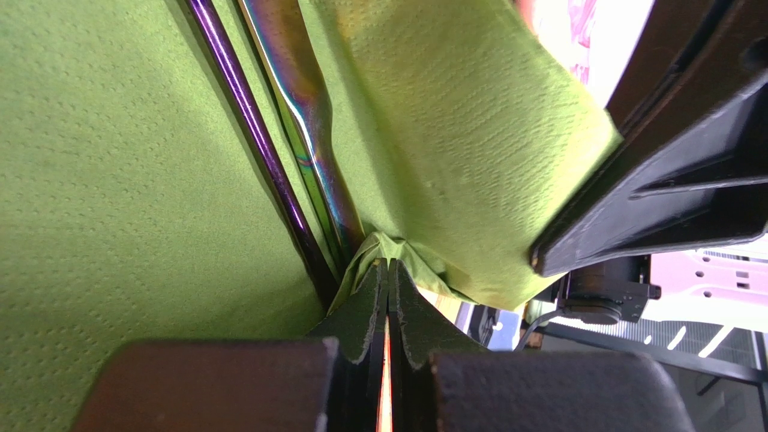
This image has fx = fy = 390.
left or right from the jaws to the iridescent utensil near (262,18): left
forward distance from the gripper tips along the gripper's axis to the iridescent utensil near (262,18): 1 cm
